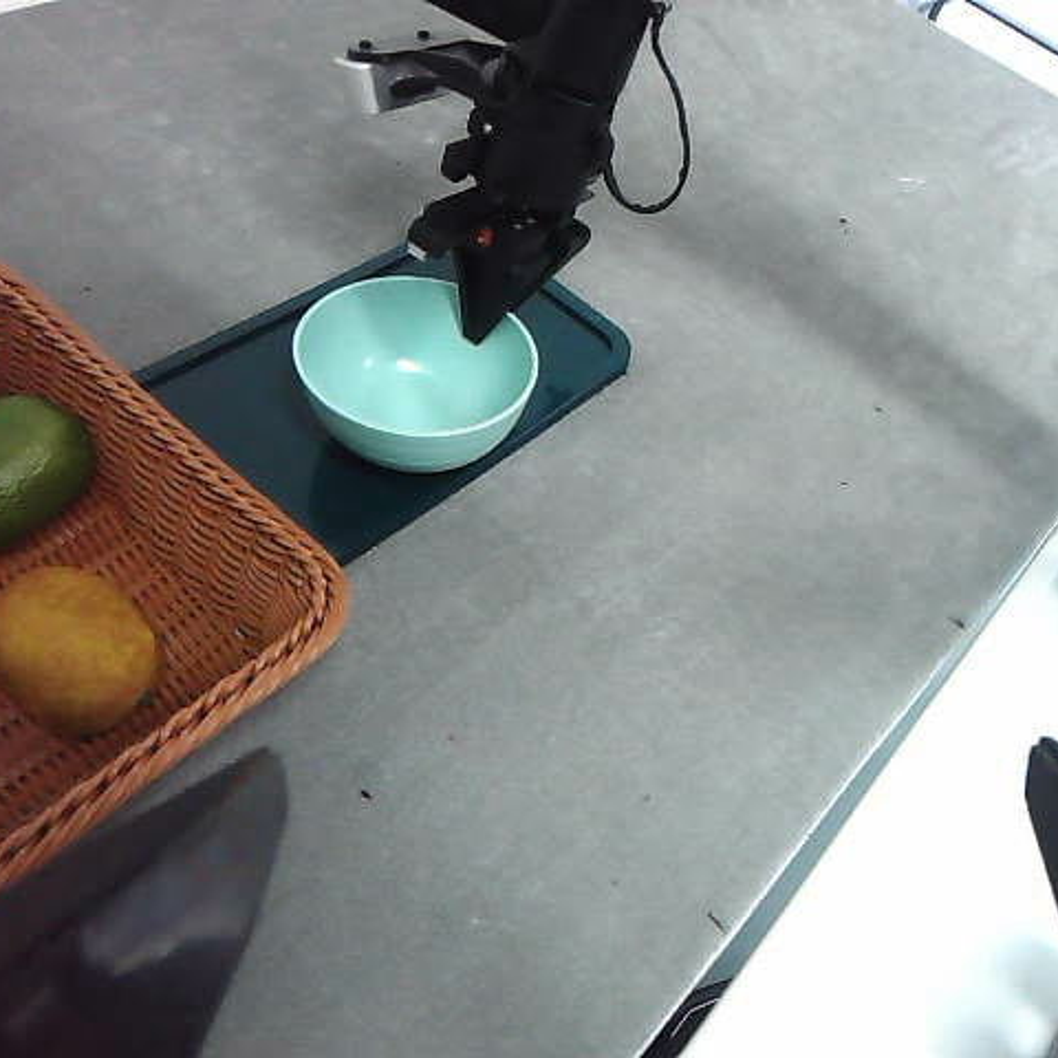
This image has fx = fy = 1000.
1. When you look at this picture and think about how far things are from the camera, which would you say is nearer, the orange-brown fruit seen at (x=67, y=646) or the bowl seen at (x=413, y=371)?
The orange-brown fruit
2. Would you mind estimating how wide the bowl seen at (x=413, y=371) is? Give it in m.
0.12 metres
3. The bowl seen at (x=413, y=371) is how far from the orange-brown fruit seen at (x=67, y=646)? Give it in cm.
24 centimetres
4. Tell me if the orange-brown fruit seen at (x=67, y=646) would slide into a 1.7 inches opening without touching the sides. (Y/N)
N
